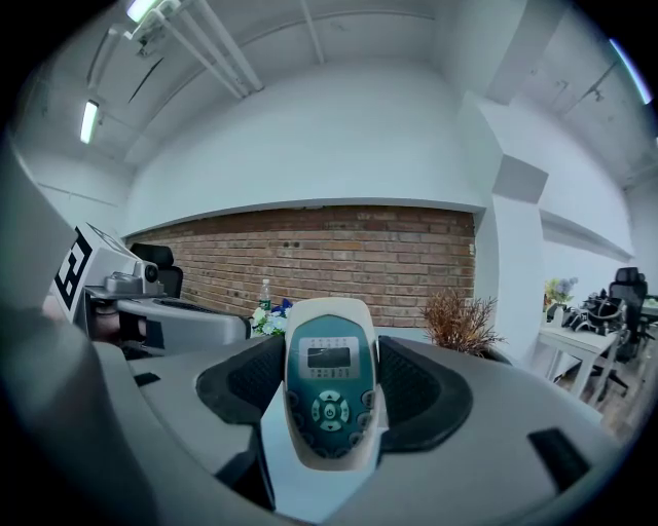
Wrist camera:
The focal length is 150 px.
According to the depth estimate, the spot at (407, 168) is 69 cm from the camera.
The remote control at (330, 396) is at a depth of 7 cm.
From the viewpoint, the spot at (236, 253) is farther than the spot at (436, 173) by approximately 37 cm.
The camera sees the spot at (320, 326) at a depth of 9 cm.
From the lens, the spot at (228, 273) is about 104 cm away.
